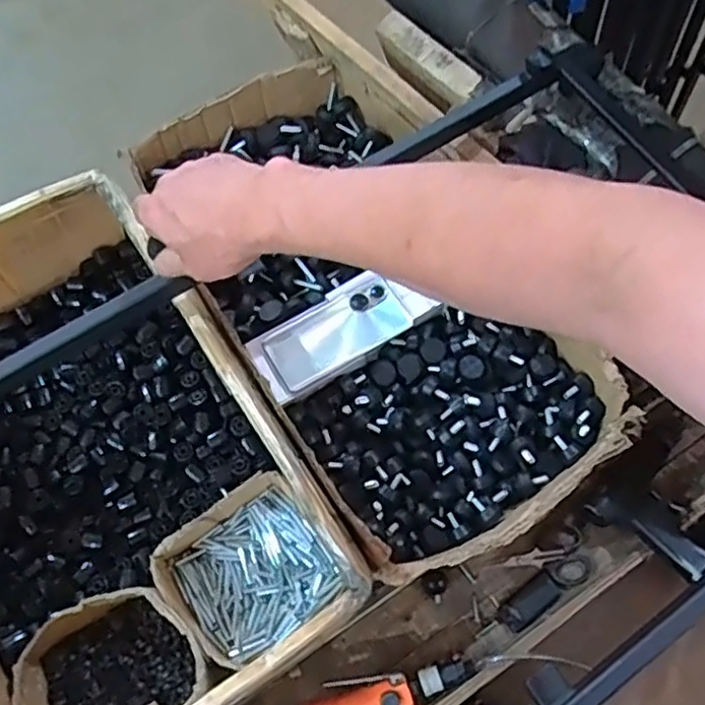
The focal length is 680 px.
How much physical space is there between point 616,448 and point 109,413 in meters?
0.534

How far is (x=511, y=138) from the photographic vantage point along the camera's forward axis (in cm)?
78.7

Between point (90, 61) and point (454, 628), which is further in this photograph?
point (90, 61)

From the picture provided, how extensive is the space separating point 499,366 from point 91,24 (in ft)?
5.430

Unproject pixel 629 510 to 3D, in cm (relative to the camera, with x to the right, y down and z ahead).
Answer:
(31.1, 17.7, 76.2)

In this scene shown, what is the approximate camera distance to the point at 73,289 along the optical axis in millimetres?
814

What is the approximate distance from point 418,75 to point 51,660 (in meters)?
0.803

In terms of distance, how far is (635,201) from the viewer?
32.4cm

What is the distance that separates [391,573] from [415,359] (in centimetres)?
24.4

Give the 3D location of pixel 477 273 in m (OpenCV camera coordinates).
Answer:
(0.069, -0.043, 0.372)

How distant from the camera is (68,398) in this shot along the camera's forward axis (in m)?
0.776

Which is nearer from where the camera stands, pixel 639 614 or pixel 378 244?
pixel 378 244

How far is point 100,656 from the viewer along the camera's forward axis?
2.217ft

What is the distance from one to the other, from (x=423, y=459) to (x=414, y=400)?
0.066 metres

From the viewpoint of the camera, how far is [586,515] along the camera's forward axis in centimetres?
78.8

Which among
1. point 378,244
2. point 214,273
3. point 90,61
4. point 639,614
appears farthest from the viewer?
point 90,61

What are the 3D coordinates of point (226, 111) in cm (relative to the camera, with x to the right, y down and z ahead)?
(-15.8, -30.1, 84.6)

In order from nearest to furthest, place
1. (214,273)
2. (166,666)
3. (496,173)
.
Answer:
(496,173) → (214,273) → (166,666)

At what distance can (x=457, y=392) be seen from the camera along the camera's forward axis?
0.745 m

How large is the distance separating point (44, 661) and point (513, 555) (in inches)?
19.95

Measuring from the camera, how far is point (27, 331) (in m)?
0.802

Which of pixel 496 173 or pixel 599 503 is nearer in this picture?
pixel 496 173

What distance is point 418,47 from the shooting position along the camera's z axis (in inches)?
34.57
